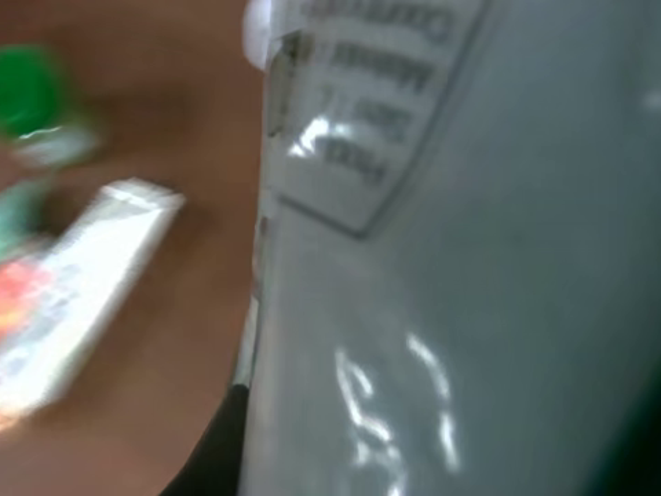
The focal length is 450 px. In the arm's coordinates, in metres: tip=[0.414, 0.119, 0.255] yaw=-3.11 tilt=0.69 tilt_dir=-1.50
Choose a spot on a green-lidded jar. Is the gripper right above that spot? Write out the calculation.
Green-lidded jar: at (18, 102)
Spot straight below the gripper: (279, 379)
Offset right in the image ≈ -0.189 m
Offset up in the image ≈ 0.195 m
Image right, in the arm's axes = (cos(yaw), sin(yaw)) = (cos(-3.11), sin(-3.11)) = (-1.000, -0.032)
Image up, in the arm's axes = (-sin(yaw), cos(yaw)) = (0.032, -1.000)
Move = offset right · image right + offset up · image up = -0.189 · (-1.000, -0.032) + 0.195 · (0.032, -1.000) = (0.195, -0.189) m
New position = tip + move = (0.414, 0.119) + (0.195, -0.189) = (0.609, -0.070) m
Length of the move = √(0.195² + (-0.189)²) = 0.272 m
Lined up (within 0.02 m)? 0.272 ≥ 0.02, so no
